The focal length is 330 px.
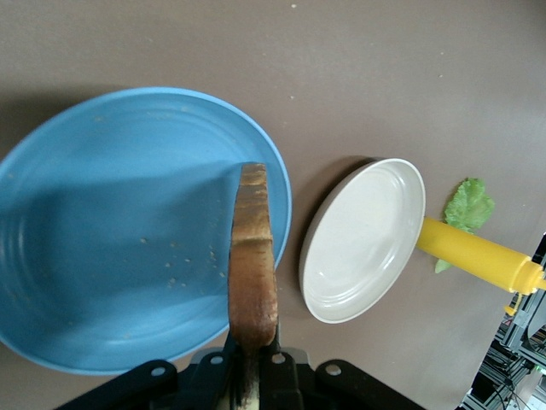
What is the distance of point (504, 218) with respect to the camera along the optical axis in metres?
0.72

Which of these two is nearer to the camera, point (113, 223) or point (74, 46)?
point (74, 46)

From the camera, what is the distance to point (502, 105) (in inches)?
20.03

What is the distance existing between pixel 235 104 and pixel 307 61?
0.07 meters

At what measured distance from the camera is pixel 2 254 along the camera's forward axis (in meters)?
0.17

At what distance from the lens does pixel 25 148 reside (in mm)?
156

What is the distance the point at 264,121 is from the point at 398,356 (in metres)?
0.57

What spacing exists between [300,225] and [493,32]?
1.180 feet

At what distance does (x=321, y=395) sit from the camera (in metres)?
0.11

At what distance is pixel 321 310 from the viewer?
379 millimetres

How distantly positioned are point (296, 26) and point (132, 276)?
0.714 ft

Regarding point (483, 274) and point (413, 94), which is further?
point (483, 274)

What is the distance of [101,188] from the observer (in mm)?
199

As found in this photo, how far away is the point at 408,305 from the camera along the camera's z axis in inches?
22.40

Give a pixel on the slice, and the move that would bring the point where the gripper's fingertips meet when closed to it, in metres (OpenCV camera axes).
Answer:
(253, 264), offset (0.002, -0.040, -0.032)

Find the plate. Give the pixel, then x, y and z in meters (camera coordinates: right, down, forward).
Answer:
(101, 248), at (-0.112, 0.026, 0.212)

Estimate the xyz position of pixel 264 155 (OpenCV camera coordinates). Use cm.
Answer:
(-0.9, -3.9, 24.7)

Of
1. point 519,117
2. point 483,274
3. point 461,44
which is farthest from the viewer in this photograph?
point 519,117

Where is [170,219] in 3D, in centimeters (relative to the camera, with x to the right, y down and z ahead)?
(-7.5, 0.8, 23.5)
